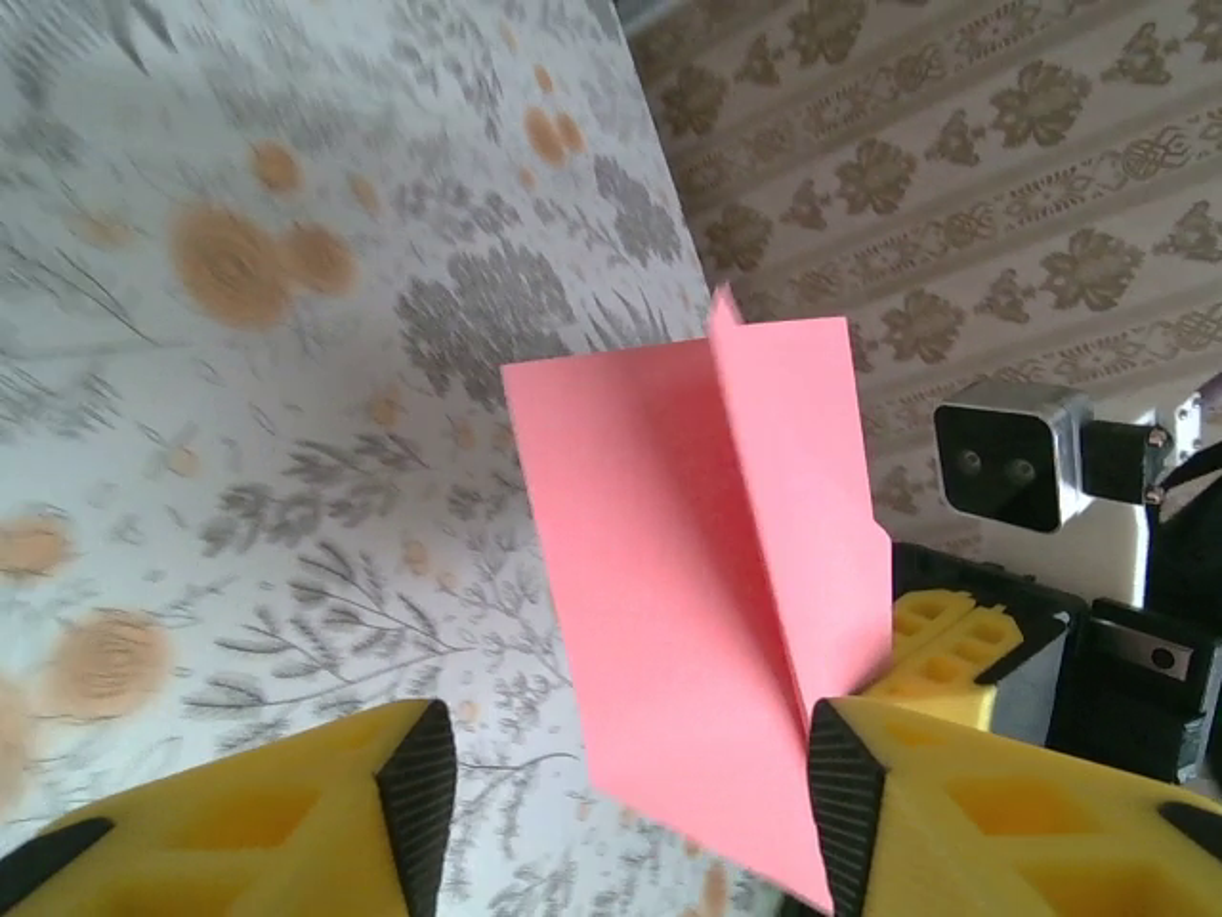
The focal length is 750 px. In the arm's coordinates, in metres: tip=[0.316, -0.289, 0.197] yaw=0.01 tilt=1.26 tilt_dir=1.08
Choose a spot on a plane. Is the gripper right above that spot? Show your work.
Plane: pixel (688, 575)
Spot straight below the gripper: (29, 818)
Gap right in the picture ≈ 0.056 m
Gap up in the picture ≈ 0.044 m
Picture right, in the arm's axes = (cos(yaw), sin(yaw)) = (cos(0.01), sin(0.01)) = (1.000, 0.010)
Picture up, in the arm's axes = (-sin(yaw), cos(yaw)) = (-0.010, 1.000)
Move = gap right * picture right + gap up * picture up = 0.056 * (1.000, 0.010) + 0.044 * (-0.010, 1.000) = (0.056, 0.045) m
Goal = tip + move = (0.316, -0.289) + (0.056, 0.045) = (0.372, -0.244) m
Length of the move = sqrt(0.056^2 + 0.045^2) = 0.072 m
Lined up (within 0.02 m)? 0.072 >= 0.02, so no
